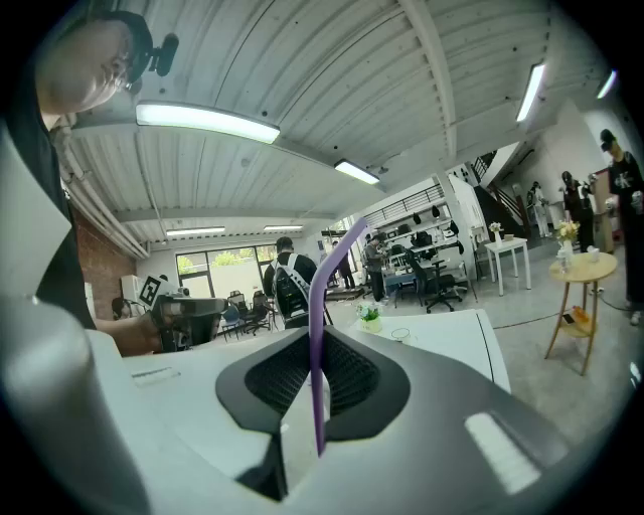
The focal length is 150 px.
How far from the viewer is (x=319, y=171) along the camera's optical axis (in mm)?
2575

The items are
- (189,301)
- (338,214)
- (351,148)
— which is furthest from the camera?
(338,214)

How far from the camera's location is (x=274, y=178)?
7.949 feet

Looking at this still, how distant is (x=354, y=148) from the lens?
83.54 inches

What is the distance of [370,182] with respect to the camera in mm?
2665

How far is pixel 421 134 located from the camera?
187.7cm

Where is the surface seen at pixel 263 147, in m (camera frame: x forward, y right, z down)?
(1.483, -0.655, -1.230)

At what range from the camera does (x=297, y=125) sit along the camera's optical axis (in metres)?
1.471

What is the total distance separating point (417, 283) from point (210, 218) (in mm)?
4253

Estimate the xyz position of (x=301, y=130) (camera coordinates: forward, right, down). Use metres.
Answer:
(1.567, -0.232, -1.528)

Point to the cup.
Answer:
(400, 334)

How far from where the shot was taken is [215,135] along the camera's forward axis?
1.189 m

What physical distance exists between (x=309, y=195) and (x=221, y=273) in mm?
3800

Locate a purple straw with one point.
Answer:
(320,332)

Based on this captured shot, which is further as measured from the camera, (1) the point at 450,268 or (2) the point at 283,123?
(1) the point at 450,268

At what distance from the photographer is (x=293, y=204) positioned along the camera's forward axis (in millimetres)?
3698

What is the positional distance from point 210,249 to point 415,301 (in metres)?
5.892

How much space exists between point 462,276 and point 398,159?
2540mm
